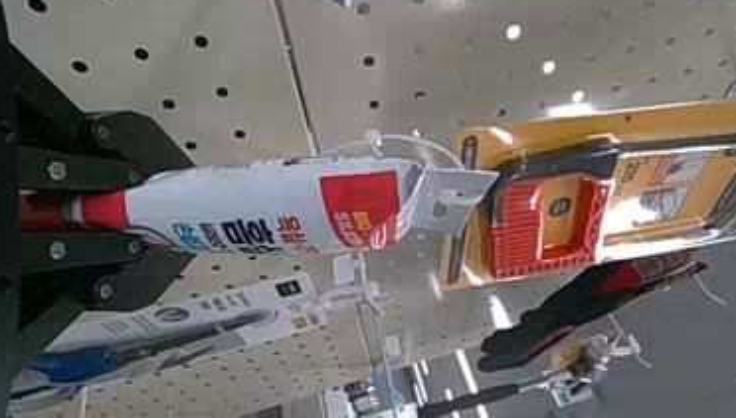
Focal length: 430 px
| depth at the surface at x=626, y=54 (cm) | 28 |
| depth at the surface at x=469, y=44 (cm) | 25 |
| depth at the surface at x=535, y=90 (cm) | 29 |
| depth at the surface at x=624, y=129 (cm) | 22 |
| depth at the surface at x=349, y=317 (cm) | 45 |
| depth at the surface at x=299, y=16 (cm) | 22 |
| the surface at x=521, y=12 depth (cm) | 24 |
